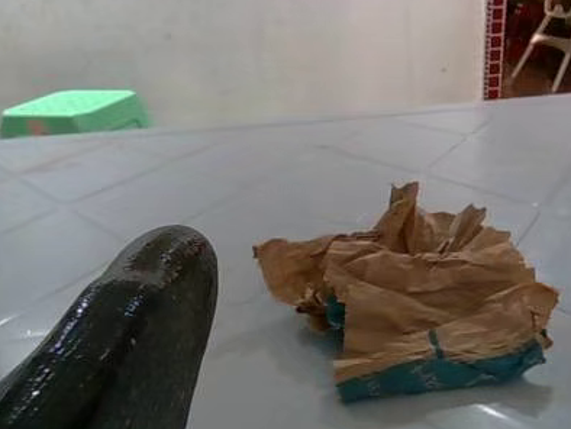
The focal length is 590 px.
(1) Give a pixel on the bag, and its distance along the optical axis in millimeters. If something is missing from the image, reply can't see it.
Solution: column 422, row 293, 303 millimetres
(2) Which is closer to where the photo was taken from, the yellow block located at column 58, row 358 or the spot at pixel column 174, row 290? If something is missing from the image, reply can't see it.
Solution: can't see it
